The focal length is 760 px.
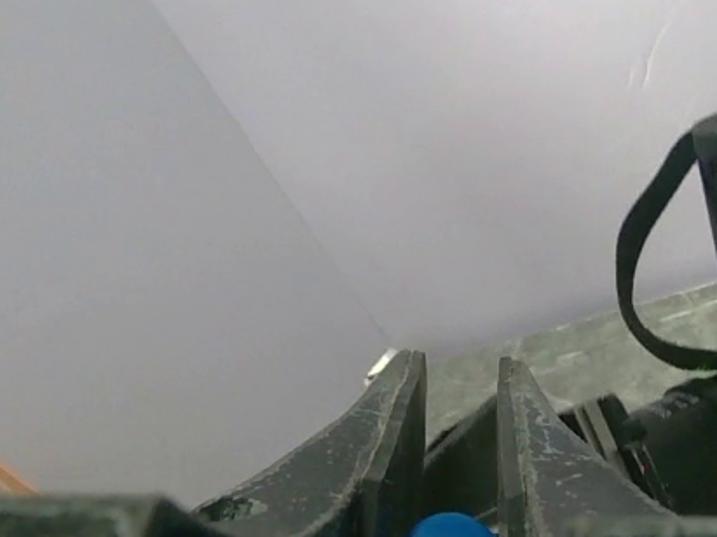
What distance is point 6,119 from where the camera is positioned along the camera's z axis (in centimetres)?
72.9

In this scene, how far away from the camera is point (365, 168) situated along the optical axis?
2.829 feet

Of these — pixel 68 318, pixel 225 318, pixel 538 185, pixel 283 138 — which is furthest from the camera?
pixel 283 138

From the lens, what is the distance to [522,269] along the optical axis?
0.832m

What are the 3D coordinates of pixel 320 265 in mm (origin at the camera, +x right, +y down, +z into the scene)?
(-43, -3, 958)

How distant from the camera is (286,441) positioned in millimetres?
851

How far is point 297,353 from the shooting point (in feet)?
2.939

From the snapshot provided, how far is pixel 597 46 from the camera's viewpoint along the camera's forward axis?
0.665 metres

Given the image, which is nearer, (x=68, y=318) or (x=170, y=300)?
(x=68, y=318)

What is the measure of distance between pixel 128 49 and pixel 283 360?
365mm

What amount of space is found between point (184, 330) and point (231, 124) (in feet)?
0.841

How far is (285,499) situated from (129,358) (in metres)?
0.699

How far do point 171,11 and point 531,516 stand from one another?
0.884 m

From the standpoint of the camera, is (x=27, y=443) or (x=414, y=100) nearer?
(x=27, y=443)

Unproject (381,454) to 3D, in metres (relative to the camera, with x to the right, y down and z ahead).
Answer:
(0.003, 0.023, 0.096)

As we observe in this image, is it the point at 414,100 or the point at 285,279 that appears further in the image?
the point at 285,279

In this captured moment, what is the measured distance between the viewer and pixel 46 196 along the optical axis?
73.6cm

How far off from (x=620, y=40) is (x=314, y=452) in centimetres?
64.6

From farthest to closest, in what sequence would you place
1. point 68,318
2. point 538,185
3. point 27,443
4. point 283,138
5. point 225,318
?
1. point 283,138
2. point 225,318
3. point 538,185
4. point 68,318
5. point 27,443

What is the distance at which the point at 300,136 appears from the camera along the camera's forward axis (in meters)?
0.885

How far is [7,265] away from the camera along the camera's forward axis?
695 millimetres

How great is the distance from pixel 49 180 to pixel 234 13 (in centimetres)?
25.9

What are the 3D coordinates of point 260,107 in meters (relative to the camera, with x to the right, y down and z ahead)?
(-0.105, -0.181, 0.888)
